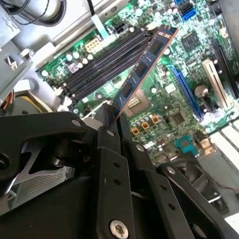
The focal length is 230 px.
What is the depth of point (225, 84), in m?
0.343
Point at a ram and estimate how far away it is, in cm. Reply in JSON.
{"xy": [146, 59], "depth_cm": 14.8}
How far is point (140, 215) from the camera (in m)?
0.080
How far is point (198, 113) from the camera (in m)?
0.358
